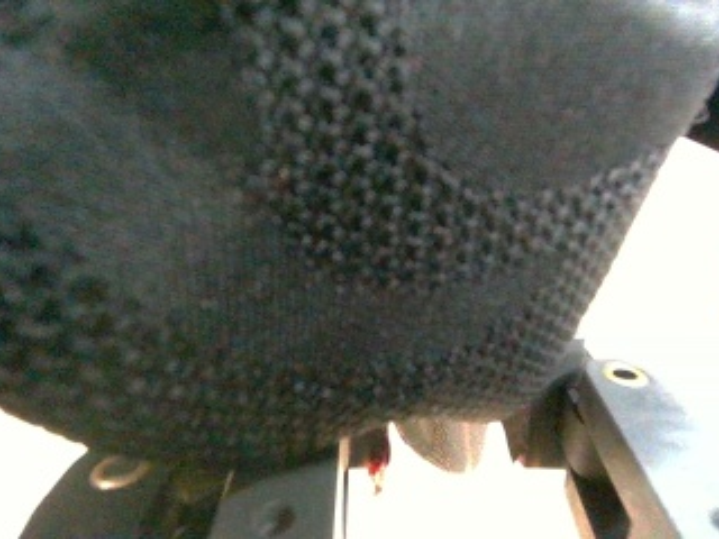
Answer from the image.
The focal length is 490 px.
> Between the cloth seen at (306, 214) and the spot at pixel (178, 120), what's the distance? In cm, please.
around 1.4 centimetres
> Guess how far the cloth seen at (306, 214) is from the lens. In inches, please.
around 1.9 inches
